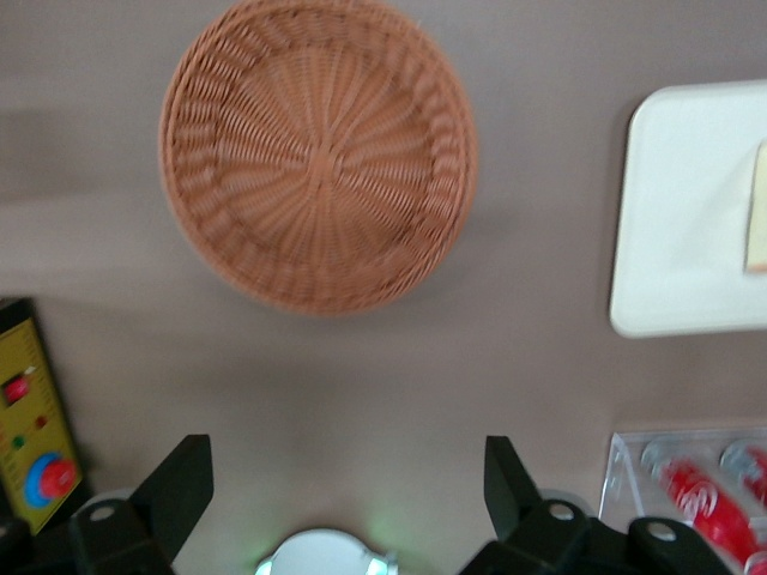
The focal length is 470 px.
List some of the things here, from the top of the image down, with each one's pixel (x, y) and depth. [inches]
white plastic tray: [692, 152]; 18.9 in
round wicker basket: [320, 156]; 18.3 in
yellow control box: [42, 480]; 20.6 in
clear plastic container: [635, 485]; 23.6 in
red soda bottle: [702, 502]; 20.1 in

